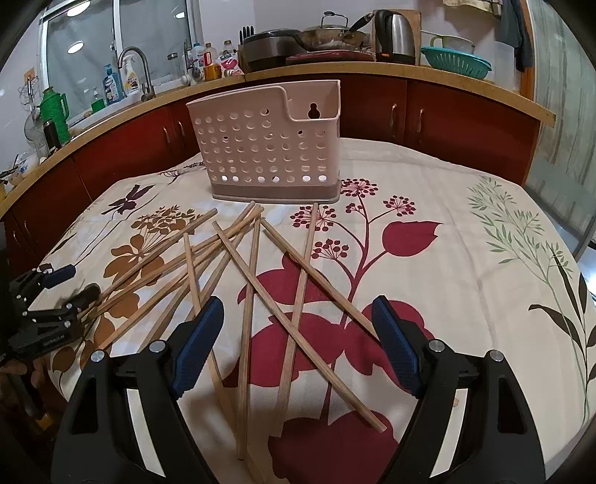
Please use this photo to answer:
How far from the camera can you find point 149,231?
28.2 cm

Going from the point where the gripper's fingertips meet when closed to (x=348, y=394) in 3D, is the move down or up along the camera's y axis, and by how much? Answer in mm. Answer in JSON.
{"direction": "down", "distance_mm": 63}

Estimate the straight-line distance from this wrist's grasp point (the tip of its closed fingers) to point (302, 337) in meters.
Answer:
0.039

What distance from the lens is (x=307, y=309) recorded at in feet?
0.576

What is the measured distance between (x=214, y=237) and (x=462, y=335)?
26.3 cm

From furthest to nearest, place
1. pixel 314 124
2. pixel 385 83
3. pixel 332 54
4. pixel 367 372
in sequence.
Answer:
pixel 332 54, pixel 385 83, pixel 314 124, pixel 367 372

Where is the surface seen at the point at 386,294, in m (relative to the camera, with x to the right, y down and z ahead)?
(0.073, 0.046, 0.177)

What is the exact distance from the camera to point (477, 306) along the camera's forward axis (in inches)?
5.95

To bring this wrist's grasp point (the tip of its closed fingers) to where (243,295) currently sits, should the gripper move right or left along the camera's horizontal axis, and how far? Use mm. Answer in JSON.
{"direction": "left", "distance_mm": 48}

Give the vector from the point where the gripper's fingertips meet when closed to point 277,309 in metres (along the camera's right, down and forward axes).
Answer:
(-0.017, 0.017, 0.042)

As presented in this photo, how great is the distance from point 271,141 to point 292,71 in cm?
65.2

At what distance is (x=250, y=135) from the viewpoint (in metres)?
0.240

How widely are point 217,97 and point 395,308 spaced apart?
27.6cm

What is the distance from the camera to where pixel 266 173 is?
0.271 meters

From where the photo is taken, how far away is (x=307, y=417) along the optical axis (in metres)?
0.113

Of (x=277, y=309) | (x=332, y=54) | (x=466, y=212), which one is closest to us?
(x=277, y=309)

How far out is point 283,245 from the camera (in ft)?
0.749

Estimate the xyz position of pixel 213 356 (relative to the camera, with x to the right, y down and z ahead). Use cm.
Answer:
(-6.3, 8.6, 14.5)

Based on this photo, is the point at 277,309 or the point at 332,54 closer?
the point at 277,309

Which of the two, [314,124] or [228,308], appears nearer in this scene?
[228,308]

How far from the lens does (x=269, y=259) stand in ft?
0.724

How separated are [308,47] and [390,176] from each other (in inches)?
33.55

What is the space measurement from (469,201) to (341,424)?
32.4 cm

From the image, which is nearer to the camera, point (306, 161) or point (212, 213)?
point (306, 161)

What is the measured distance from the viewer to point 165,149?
0.727 metres

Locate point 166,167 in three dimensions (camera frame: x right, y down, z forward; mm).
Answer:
(-516, -281, 759)

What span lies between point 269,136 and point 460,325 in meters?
0.265
